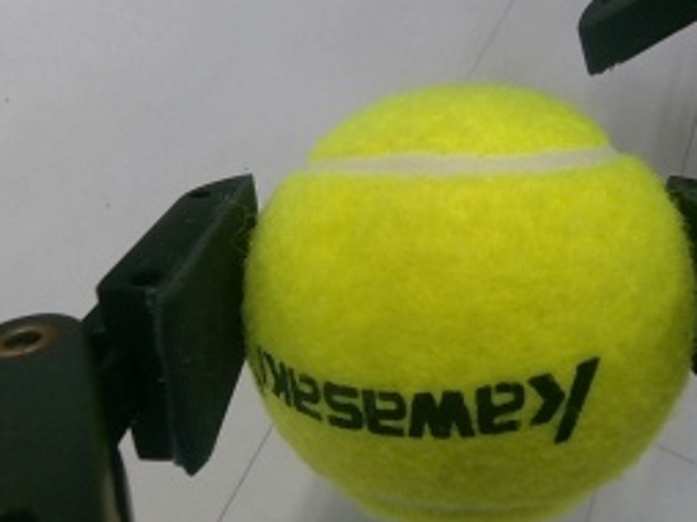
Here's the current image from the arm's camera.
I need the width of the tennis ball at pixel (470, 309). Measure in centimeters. 6.2 centimeters wide.
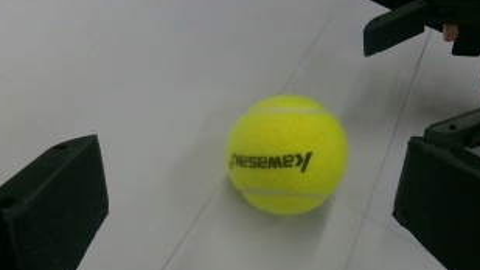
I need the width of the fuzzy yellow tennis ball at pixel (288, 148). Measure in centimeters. 6.2 centimeters wide.
